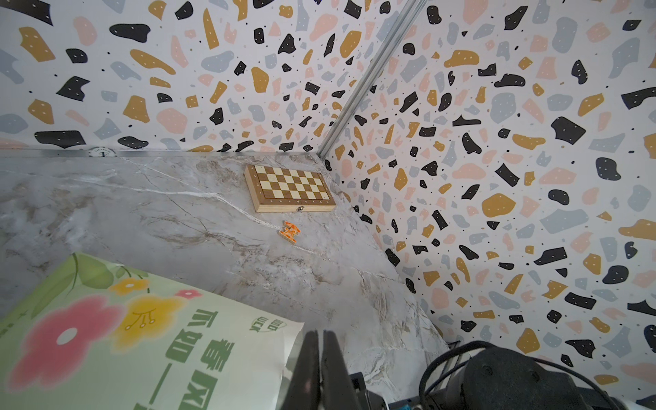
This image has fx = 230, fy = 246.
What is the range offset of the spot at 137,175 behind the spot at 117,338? 10.0 inches farther.
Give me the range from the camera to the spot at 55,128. The camera is 15.5 inches from the spot at 55,128.
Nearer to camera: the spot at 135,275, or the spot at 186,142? That would be the spot at 135,275.
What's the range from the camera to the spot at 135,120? I'd estimate 17.8 inches.
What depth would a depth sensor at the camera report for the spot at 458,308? I'd say 26.3 inches.
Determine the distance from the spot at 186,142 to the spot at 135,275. They're about 15.8 inches apart.
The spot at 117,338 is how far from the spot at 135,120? It comes to 16.7 inches.
